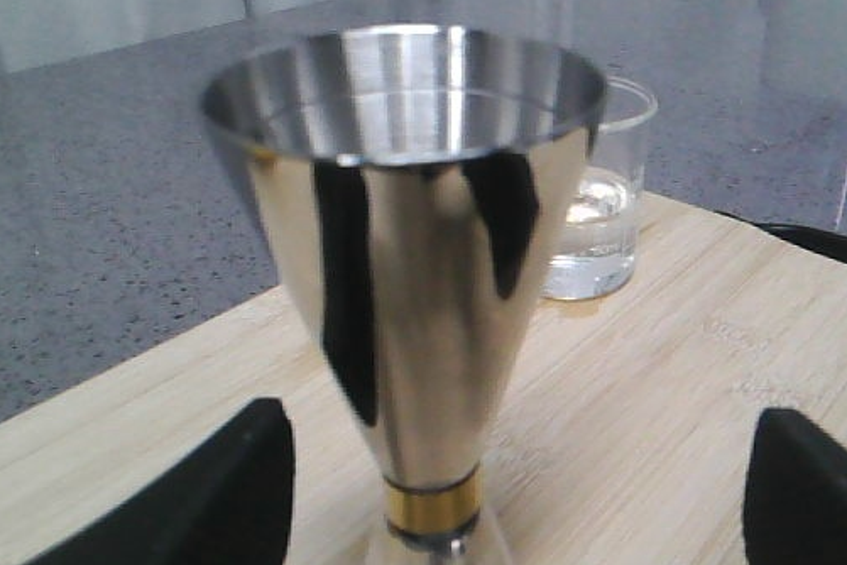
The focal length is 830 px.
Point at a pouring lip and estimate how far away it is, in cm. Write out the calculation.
Position in the image: (215, 109)
Endpoints: (202, 96), (606, 96)
Size in the image = 606 − 202 = 404 px
True size ≈ 4.6 cm
Depth = focal length × true size ÷ size in the image = 830 × 4.6 ÷ 404 = 9.5 cm
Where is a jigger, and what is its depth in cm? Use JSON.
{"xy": [411, 159], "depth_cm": 8.0}
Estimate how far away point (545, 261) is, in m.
0.100
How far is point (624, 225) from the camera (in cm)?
25.8
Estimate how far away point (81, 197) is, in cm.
36.4
